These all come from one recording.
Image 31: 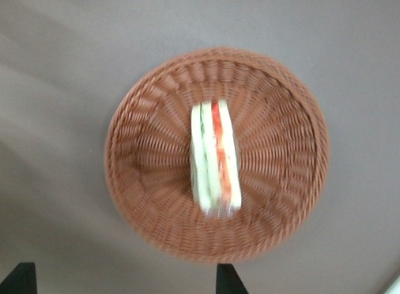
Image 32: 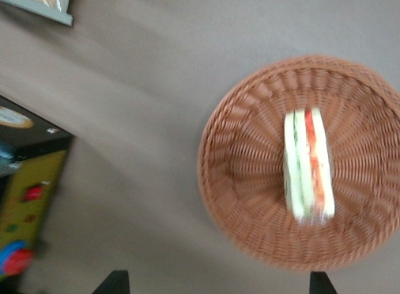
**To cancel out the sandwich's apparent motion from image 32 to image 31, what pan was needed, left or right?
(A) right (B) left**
B

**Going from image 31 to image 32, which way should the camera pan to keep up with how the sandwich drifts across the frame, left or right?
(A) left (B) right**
B

